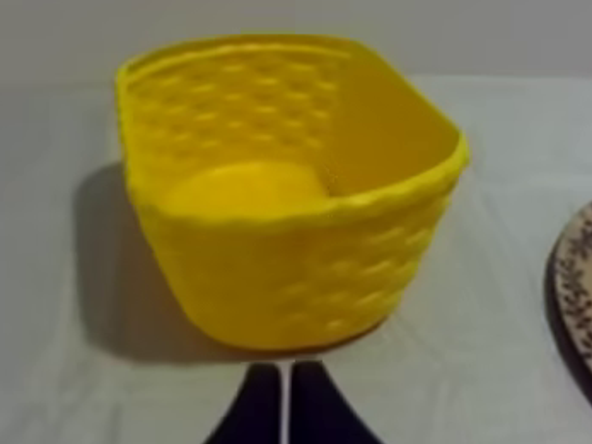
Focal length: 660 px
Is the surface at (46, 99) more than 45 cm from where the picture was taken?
yes
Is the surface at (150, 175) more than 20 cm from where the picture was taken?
yes
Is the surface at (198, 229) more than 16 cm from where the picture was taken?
yes
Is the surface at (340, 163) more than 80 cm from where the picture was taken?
no
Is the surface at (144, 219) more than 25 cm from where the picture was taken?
yes
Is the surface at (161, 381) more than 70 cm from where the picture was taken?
no
